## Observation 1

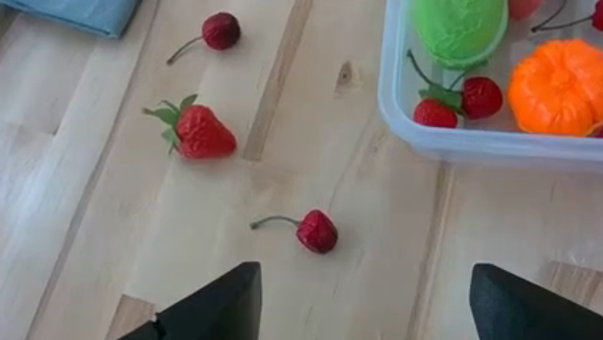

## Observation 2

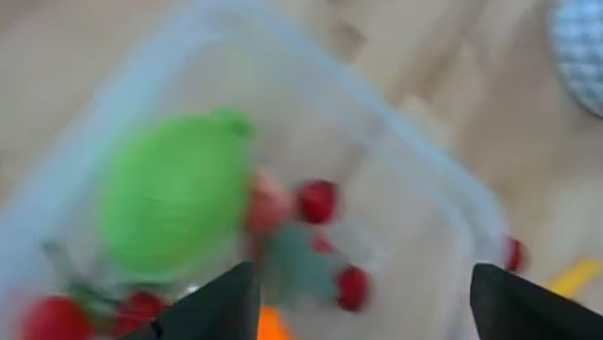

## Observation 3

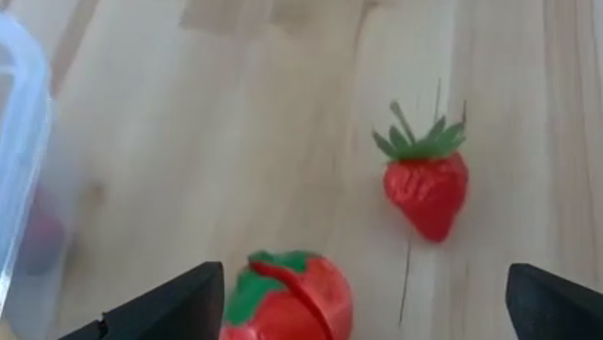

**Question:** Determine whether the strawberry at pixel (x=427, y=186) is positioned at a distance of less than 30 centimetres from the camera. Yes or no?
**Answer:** yes

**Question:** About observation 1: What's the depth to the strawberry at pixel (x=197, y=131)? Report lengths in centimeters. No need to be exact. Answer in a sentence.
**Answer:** It's about 27 centimetres away.

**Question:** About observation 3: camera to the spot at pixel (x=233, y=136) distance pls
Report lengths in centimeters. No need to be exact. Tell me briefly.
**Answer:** Depth: 20 centimetres.

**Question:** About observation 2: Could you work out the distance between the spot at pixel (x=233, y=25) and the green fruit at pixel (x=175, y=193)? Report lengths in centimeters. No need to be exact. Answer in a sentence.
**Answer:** I get 12 centimetres.

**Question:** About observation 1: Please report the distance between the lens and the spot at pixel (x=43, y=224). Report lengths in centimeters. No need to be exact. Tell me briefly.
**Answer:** 30 centimetres from the camera.

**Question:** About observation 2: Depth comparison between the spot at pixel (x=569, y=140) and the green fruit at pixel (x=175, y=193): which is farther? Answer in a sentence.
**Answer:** The farther one is the spot at pixel (x=569, y=140).

